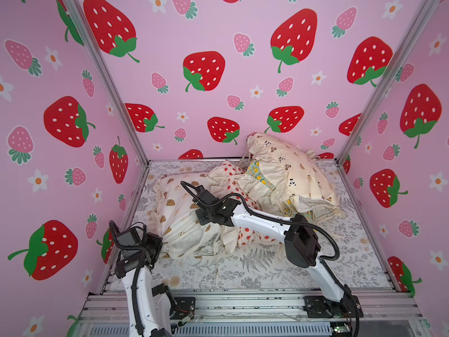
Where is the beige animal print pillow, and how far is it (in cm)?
(298, 177), 87.2 cm
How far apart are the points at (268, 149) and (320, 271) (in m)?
0.594
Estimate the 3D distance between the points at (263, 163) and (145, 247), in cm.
57.1
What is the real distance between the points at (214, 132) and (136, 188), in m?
0.548
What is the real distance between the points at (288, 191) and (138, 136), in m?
0.855
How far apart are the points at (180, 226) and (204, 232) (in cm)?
10.5
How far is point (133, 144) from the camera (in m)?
1.132
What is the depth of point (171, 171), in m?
1.197
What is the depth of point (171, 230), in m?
0.835
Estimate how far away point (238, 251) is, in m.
0.892
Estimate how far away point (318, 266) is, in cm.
58.3
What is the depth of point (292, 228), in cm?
56.5
